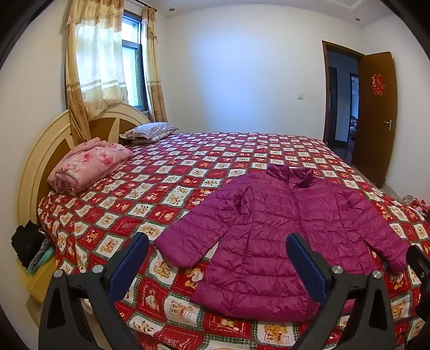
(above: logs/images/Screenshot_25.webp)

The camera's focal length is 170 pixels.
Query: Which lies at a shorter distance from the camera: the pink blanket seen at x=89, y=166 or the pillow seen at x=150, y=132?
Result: the pink blanket
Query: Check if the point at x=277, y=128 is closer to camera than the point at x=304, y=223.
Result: no
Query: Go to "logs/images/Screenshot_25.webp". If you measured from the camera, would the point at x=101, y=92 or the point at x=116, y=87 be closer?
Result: the point at x=101, y=92
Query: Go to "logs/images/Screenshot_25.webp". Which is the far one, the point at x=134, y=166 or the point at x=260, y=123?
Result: the point at x=260, y=123
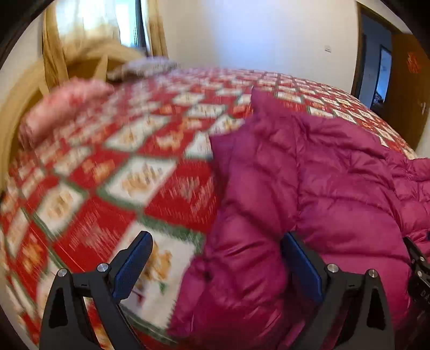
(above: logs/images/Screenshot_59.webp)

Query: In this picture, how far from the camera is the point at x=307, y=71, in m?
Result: about 1.47 m
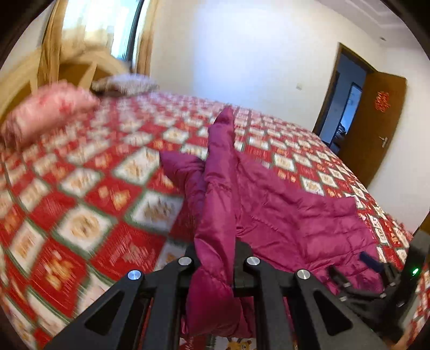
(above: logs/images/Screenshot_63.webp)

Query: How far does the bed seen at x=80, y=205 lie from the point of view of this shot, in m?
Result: about 0.22 m
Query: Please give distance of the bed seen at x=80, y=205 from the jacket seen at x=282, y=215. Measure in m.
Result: about 0.35 m
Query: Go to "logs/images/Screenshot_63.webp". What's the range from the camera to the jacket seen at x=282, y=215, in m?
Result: about 0.26 m
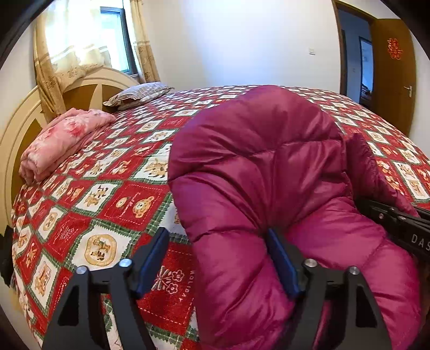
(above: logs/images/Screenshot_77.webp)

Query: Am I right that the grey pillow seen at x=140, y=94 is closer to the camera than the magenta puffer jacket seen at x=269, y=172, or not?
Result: no
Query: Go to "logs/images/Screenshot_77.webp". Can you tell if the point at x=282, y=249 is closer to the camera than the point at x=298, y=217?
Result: yes
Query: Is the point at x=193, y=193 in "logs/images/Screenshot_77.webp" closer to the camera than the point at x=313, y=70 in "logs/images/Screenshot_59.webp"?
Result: yes
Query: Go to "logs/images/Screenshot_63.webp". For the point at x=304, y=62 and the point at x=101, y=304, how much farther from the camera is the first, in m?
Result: about 1.52 m
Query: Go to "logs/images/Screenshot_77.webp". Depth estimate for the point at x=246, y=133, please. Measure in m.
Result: about 0.12 m
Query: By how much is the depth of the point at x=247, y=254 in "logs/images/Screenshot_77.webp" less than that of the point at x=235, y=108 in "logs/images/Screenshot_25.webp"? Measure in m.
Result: 2.18 m
